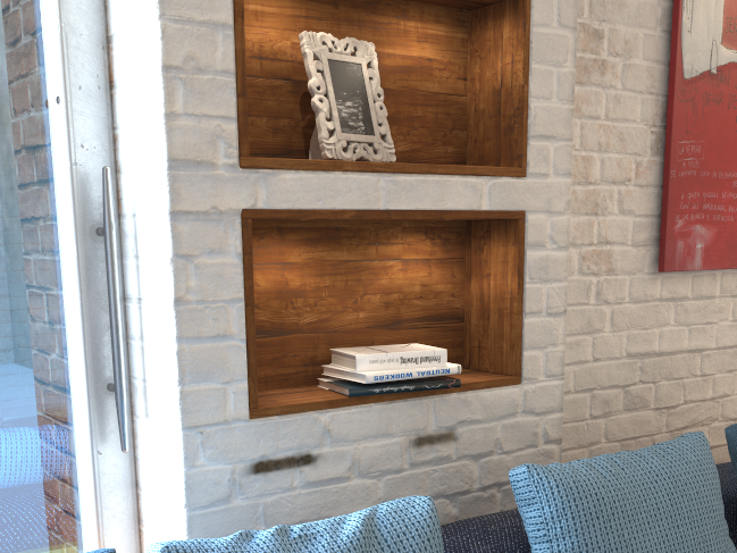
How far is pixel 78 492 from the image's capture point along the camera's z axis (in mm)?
1882

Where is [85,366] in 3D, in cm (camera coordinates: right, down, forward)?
(-52, 16, 183)

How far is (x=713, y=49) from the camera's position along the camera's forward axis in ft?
8.97

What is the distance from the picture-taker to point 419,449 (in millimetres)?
2023

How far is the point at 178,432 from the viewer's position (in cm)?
171

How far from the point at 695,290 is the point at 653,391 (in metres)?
0.31

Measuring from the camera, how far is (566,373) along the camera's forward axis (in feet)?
8.26

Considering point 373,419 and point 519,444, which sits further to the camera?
point 519,444

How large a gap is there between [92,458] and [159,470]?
0.46 ft

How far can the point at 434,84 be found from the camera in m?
2.24

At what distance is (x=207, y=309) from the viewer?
174cm

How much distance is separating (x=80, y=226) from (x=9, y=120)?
21 centimetres

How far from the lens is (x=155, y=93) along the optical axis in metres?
1.71

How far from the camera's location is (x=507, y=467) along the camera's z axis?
85.5 inches

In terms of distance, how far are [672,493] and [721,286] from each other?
1145 millimetres

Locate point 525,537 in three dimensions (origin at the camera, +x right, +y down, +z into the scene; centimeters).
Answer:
(31, 51, 188)

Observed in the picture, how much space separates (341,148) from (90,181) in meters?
0.47

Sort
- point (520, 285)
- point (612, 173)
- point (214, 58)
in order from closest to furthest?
point (214, 58) < point (520, 285) < point (612, 173)

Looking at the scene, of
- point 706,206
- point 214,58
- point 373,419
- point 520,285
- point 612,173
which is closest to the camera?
point 214,58

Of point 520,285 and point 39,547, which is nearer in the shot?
point 39,547

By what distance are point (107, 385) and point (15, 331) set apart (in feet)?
0.62

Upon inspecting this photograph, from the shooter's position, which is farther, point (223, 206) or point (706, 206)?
point (706, 206)

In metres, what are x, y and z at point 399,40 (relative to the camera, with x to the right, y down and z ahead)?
(0.06, -0.48, 2.18)
